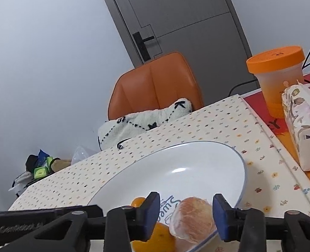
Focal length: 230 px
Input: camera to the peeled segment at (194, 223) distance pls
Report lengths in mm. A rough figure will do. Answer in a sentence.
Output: Relative to the camera, the peeled segment at (194, 223) sits at a depth of 181 mm.
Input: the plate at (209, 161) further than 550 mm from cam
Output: no
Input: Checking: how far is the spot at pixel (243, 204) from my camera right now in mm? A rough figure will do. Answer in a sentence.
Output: In camera coordinates, the spot at pixel (243, 204) has a depth of 209 mm.
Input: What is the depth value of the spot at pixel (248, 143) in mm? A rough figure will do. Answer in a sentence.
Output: The scene depth at the spot at pixel (248, 143) is 310 mm.
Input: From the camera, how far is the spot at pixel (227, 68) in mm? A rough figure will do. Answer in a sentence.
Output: The camera sees the spot at pixel (227, 68) at a depth of 1677 mm.
